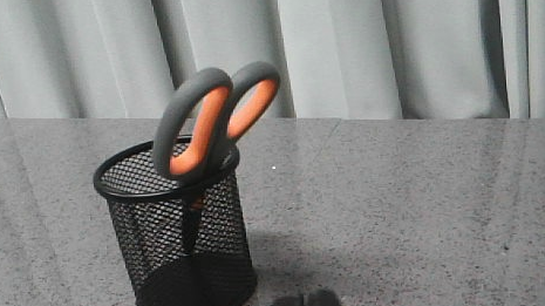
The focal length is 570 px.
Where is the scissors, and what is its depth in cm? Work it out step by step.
Location: (218, 128)
Edges: (162, 175), (250, 63)
Size in pixels = sqrt((250 - 162)^2 + (175 - 63)^2) = 142 px
Actual size ≈ 7.3 cm
Distance from the camera = focal length * actual size / size in pixels = 570 * 7.3 / 142 = 29.3 cm
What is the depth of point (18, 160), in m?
0.664
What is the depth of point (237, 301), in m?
0.377
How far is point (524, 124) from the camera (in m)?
0.592
